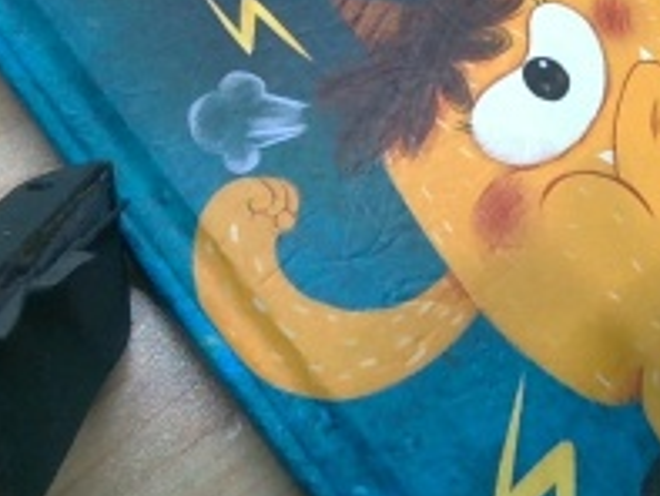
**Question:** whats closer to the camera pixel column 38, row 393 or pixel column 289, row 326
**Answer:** Pixel column 38, row 393.

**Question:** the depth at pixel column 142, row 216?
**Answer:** 4 inches.

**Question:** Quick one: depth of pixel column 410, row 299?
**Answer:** 4 inches.

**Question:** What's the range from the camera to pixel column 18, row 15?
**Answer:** 4 inches.

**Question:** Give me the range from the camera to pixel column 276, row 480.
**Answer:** 4 inches.

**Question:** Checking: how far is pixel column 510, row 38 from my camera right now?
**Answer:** 5 inches.

